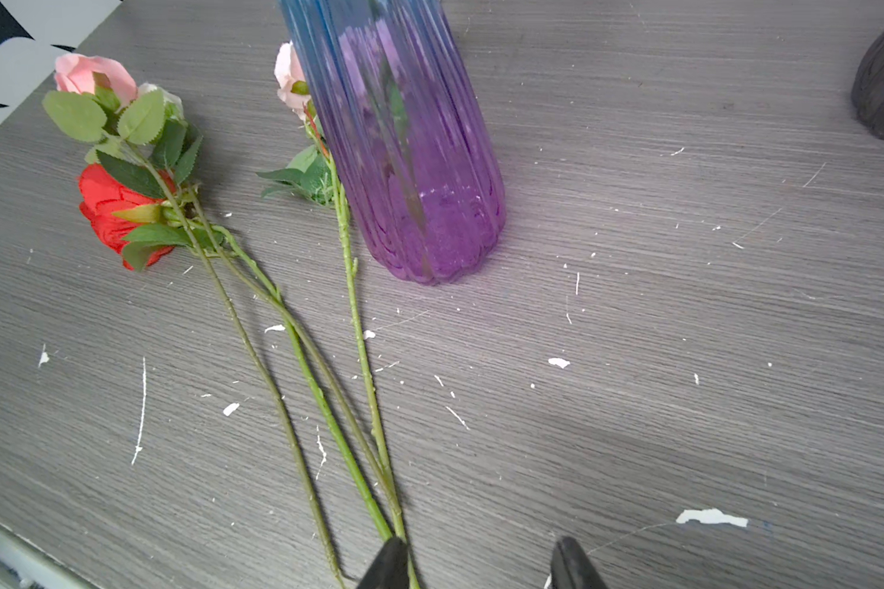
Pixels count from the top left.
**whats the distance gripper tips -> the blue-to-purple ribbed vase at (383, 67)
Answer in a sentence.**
The Euclidean distance from the gripper fingertips to the blue-to-purple ribbed vase is 192 millimeters.

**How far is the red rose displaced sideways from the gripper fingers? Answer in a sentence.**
Taken left-right from the claw, the red rose is located 299 millimeters left.

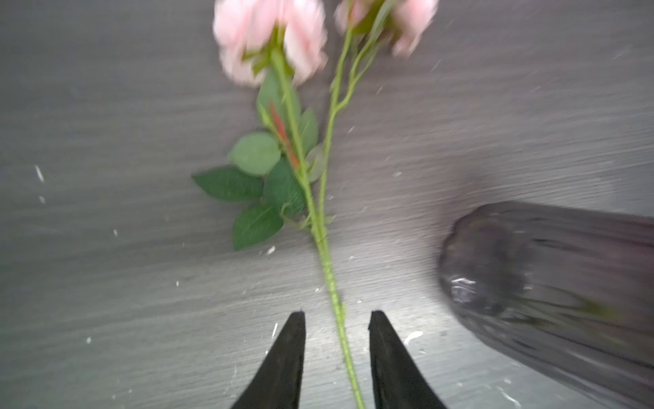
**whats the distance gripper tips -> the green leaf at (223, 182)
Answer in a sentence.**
The Euclidean distance from the gripper fingertips to the green leaf at (223, 182) is 135 millimeters.

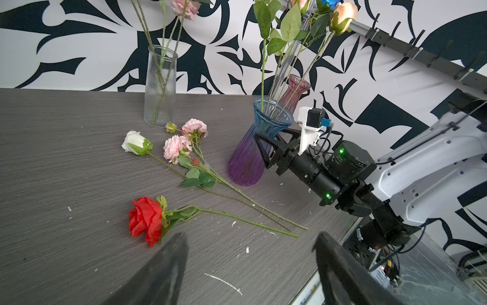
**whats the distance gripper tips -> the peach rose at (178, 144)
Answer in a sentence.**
The Euclidean distance from the gripper fingertips to the peach rose at (178, 144) is 393 millimeters.

